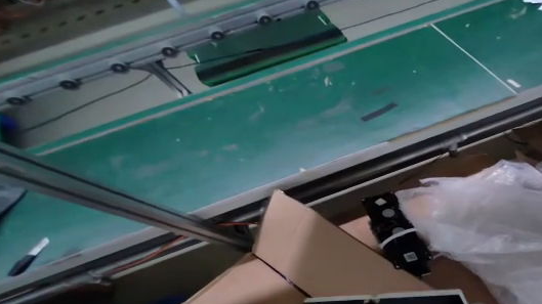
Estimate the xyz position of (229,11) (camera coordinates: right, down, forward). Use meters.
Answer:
(-0.094, -0.559, 1.276)

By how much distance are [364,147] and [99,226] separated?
1.923 ft

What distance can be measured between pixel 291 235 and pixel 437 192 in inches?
13.46

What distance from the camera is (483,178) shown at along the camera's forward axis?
666mm

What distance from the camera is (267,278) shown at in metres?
0.755

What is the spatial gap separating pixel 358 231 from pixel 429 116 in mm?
381

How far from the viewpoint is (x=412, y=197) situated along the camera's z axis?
623mm

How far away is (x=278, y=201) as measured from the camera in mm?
721

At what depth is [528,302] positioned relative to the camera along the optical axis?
0.447 m

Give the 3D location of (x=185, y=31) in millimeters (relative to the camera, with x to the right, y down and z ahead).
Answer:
(-224, -472, 1307)

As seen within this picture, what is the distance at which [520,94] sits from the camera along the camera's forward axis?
63.8cm

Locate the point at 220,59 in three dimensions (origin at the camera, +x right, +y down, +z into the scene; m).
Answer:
(-0.153, -0.438, 1.496)

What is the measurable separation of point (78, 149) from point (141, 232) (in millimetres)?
388

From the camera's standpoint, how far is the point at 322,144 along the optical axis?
2.458 feet

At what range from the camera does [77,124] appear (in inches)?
59.63

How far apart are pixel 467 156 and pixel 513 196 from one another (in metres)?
0.214

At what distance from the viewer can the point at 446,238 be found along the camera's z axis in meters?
0.518
